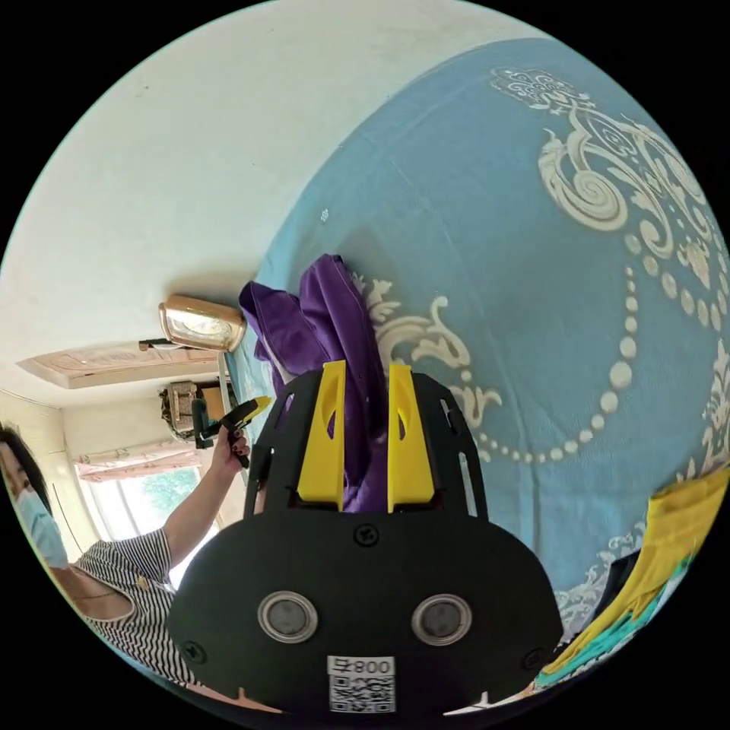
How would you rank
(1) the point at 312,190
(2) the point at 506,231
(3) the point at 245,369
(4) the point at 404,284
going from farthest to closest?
(3) the point at 245,369 > (1) the point at 312,190 > (4) the point at 404,284 > (2) the point at 506,231

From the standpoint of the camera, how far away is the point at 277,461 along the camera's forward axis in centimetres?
6.7

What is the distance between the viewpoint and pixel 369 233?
0.22 metres

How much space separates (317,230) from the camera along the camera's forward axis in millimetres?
297

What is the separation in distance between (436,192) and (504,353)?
0.16m

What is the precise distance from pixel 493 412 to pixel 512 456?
41 mm

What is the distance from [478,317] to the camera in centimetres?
15.6

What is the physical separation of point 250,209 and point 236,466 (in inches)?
20.80

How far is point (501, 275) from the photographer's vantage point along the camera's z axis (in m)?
0.14

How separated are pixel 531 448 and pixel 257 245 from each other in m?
0.63

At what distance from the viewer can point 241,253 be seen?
44.3cm

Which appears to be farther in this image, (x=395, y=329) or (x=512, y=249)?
(x=395, y=329)

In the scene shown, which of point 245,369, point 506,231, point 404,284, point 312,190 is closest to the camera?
point 506,231

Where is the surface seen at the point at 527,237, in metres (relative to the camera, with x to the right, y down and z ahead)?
(0.118, -0.100, 0.114)

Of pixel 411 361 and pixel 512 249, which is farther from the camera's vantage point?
pixel 411 361

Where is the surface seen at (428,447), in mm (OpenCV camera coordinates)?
(22, 28, 75)

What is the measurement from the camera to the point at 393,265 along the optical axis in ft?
0.68

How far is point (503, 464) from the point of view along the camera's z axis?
0.15 meters

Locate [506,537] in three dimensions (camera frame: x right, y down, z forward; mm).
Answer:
(38, 46, 41)

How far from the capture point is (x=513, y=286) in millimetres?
131

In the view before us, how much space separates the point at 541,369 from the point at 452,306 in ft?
0.29

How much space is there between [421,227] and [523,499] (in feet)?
0.87

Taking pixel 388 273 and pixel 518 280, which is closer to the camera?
pixel 518 280
